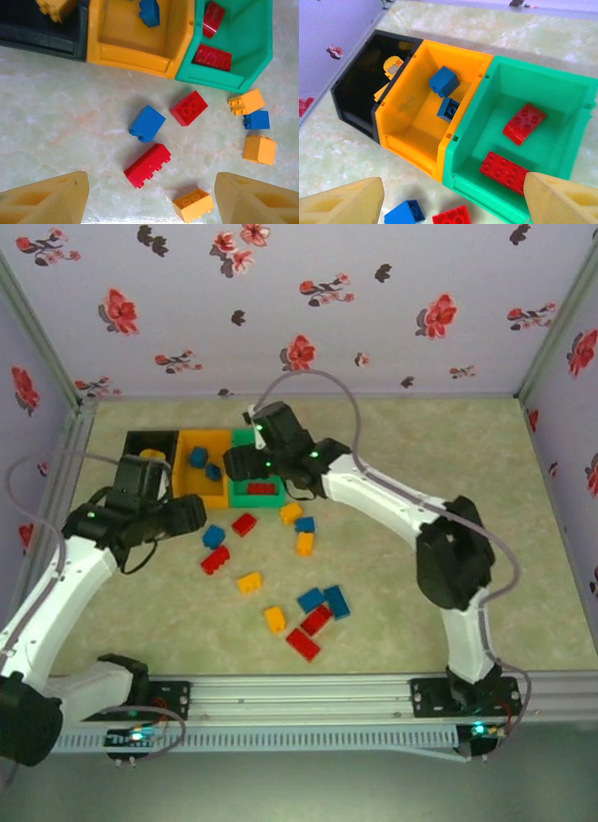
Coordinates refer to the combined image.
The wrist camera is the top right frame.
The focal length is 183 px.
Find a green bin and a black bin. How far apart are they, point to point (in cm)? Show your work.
Green bin: at (560, 88), depth ≈ 21.8 cm
Black bin: at (355, 93), depth ≈ 34.7 cm
Offset across the image ≈ 31.5 cm
Depth offset = 34.7 − 21.8 = 12.9 cm
Distance = √(offset across the image² + depth offset²) = √(31.5² + 12.9²) = 34.0 cm
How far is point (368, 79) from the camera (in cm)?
36.0
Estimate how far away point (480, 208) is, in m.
0.246
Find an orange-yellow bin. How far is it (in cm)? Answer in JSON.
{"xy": [411, 126], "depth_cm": 32.4}
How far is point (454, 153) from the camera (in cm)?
20.9
